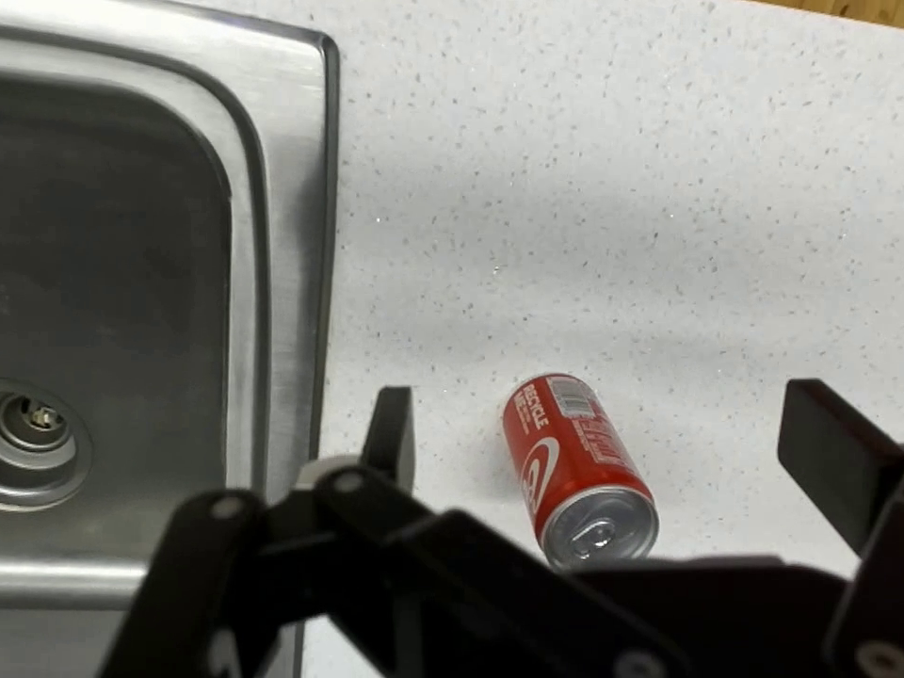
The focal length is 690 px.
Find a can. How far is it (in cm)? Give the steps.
Position in the image: (561, 443)
Endpoints: (523, 488), (629, 455)
Size in pixels = sqrt((629 - 523)**2 + (488 - 455)**2) = 111 px
Physical size ~ 5.3 cm
Distance from the camera = focal length * physical size / size in pixels = 690 * 5.3 / 111 = 32.9 cm
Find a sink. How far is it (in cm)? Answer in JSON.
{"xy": [95, 244], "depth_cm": 44.9}
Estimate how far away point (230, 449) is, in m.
0.375
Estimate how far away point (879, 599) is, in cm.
8.1
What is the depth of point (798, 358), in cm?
40.9
